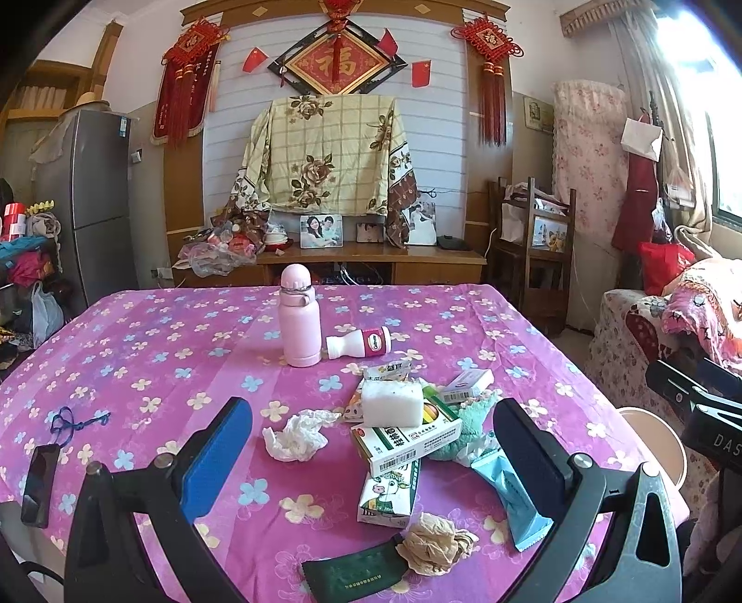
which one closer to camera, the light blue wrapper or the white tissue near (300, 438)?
Comparing the light blue wrapper and the white tissue near (300, 438), the smaller distance from the camera belongs to the light blue wrapper.

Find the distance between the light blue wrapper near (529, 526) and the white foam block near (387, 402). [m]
The Euclidean distance from the light blue wrapper near (529, 526) to the white foam block near (387, 402) measures 0.195 m.

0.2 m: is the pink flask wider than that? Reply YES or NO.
NO

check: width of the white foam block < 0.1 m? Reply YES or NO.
YES

